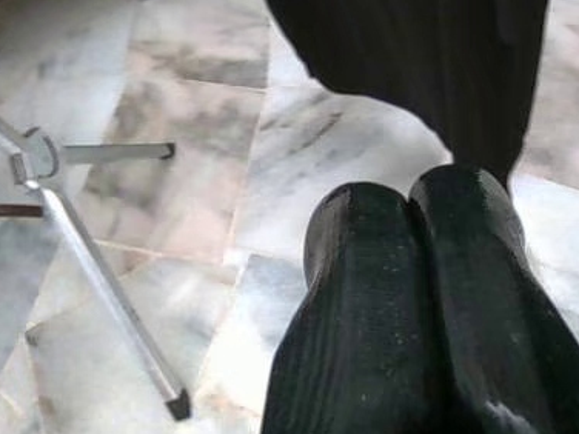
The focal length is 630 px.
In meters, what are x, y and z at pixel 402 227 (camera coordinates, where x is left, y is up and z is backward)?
(-0.014, -0.001, -0.078)

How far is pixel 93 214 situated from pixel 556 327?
1.03 meters

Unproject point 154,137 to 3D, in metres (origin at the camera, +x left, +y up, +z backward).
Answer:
(0.224, 0.135, -1.070)

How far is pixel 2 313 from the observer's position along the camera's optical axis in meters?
1.00

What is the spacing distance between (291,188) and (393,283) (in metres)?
0.86

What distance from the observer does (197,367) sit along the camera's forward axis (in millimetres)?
845

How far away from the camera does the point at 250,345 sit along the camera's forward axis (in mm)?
833

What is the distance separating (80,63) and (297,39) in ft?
2.03

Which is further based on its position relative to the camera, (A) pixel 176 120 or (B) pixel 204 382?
(A) pixel 176 120

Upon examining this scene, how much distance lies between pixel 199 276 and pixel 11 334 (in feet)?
0.98

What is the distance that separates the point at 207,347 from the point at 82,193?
14.89 inches

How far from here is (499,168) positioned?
2.274ft

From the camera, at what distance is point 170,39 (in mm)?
1187

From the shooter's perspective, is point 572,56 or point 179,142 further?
point 179,142

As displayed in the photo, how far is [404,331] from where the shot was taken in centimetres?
6.3

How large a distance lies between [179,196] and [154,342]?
268mm

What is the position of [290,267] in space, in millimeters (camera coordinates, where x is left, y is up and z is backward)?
(-3, -67, -867)

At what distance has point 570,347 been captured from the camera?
0.06 meters

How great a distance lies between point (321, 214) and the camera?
9.4cm

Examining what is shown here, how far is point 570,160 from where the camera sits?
801mm

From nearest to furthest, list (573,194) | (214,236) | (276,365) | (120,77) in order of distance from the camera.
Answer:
1. (276,365)
2. (573,194)
3. (214,236)
4. (120,77)

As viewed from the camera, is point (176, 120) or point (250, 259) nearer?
point (250, 259)

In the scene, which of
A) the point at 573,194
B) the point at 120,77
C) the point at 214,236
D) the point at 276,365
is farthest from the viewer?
the point at 120,77
